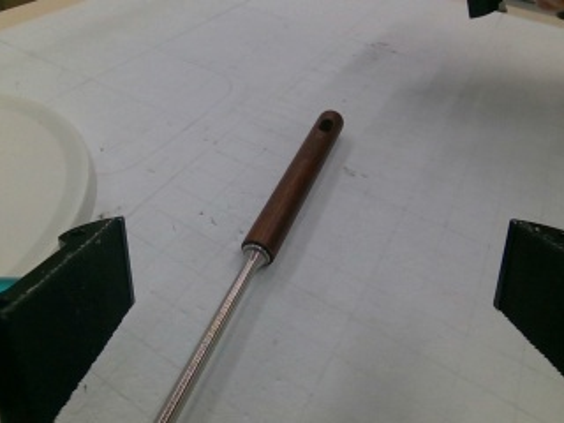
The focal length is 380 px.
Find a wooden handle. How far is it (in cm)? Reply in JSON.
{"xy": [268, 233], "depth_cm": 18.6}
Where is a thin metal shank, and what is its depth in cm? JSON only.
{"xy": [258, 259], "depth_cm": 18.2}
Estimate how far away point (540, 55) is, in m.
0.391
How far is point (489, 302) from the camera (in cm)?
18.6
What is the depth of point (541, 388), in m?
0.158
